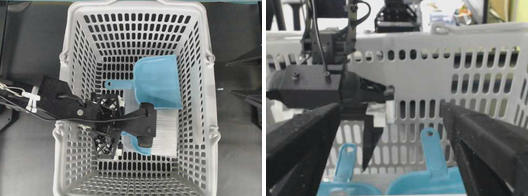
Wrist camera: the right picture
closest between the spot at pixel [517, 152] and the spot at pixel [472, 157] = the spot at pixel [517, 152]
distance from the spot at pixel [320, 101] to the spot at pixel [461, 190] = 18.4 centimetres
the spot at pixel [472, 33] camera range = 43.9 centimetres
